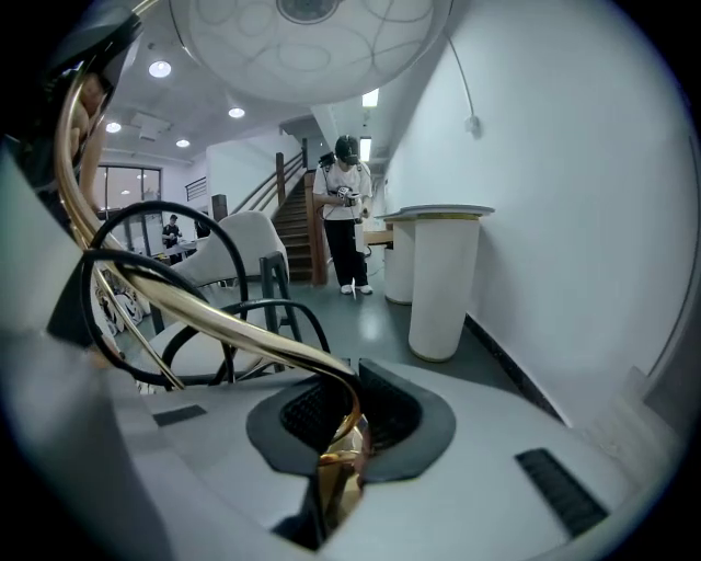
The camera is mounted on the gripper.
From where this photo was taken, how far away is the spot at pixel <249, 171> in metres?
Approx. 2.369 metres

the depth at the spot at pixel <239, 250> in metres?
Approx. 0.580 metres

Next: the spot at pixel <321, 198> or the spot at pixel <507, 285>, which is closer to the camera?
The spot at pixel <507, 285>

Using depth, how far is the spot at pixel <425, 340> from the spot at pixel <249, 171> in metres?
Approx. 3.547 metres

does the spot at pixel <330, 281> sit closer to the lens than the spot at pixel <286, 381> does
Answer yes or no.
No

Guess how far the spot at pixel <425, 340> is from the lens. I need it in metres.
Approx. 0.778 metres

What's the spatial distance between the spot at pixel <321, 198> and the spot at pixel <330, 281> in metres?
Approx. 1.067 metres

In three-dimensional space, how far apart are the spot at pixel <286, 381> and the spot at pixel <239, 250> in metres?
Approx. 0.685 metres

